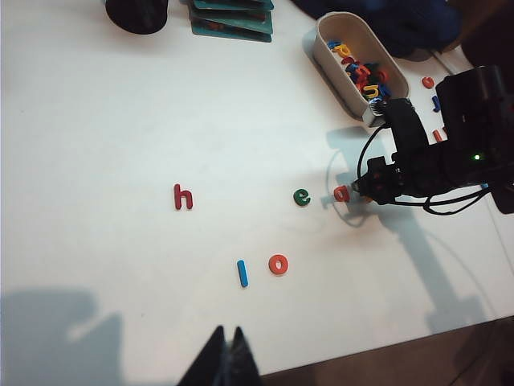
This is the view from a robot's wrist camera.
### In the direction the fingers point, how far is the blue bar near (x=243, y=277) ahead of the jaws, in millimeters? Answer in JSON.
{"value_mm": 268}

